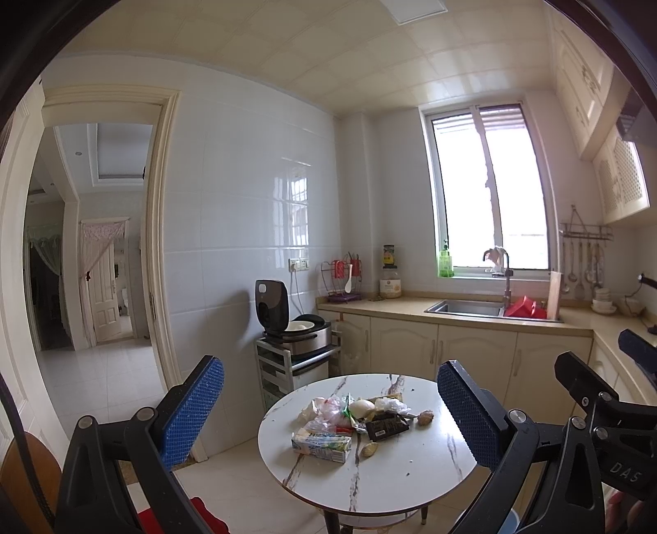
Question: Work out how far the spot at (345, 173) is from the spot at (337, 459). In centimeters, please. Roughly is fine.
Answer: My estimate is 192 centimeters.

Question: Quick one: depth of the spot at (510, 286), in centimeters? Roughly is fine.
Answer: The camera is 134 centimeters from the spot at (510, 286).

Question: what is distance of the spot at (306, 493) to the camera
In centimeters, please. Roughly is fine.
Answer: Roughly 36 centimeters.

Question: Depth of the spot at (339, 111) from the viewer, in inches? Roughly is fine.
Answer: It's about 72 inches away.

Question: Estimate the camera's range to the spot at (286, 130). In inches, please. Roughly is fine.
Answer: The spot at (286, 130) sits about 61 inches away.

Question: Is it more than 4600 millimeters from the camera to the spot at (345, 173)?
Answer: No.

